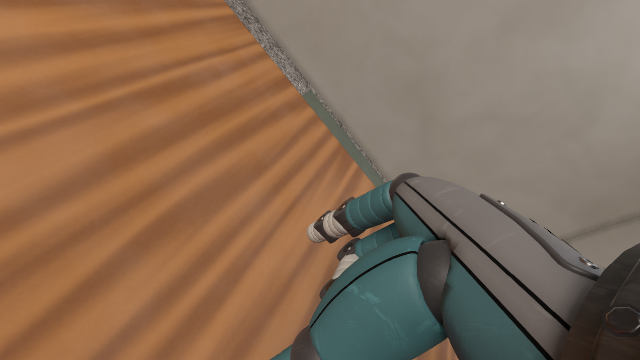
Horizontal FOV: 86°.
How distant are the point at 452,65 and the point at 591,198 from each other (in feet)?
3.535

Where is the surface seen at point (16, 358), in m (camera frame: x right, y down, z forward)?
(-0.112, 0.066, 0.127)

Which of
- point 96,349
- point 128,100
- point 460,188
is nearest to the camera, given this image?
point 460,188

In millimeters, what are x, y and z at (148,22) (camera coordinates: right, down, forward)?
(-127, -117, 254)

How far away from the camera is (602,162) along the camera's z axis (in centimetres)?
179.4

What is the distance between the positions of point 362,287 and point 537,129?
2.102 m

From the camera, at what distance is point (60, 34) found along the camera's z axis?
19.9 centimetres

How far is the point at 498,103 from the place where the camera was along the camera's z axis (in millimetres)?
1818

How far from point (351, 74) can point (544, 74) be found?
0.976 metres

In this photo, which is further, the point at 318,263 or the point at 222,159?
the point at 318,263

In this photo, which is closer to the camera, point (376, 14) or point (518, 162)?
point (376, 14)

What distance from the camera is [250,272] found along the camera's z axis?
21.8cm

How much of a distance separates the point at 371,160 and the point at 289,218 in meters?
2.008

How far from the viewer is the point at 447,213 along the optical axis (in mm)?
84

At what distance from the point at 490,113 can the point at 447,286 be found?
2035mm

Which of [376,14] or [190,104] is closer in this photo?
[190,104]

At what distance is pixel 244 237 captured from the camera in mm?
227

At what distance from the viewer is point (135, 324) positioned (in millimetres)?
159

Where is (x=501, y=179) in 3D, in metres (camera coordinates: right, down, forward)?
(1.066, -0.003, 2.015)

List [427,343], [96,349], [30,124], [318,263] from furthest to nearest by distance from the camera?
1. [318,263]
2. [30,124]
3. [96,349]
4. [427,343]

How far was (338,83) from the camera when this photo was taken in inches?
80.76

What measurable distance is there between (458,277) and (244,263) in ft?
0.564

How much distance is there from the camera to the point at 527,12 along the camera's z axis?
5.204 feet
